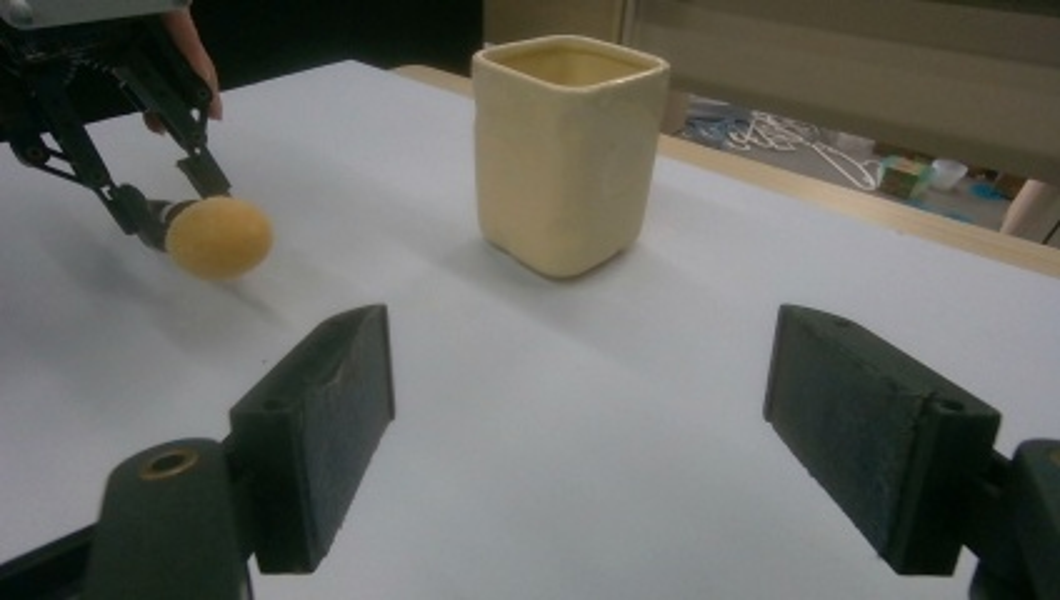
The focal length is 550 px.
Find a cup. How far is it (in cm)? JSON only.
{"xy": [536, 188], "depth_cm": 27.7}
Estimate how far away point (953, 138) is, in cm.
128.5
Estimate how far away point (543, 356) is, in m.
0.264
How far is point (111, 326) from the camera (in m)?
0.271
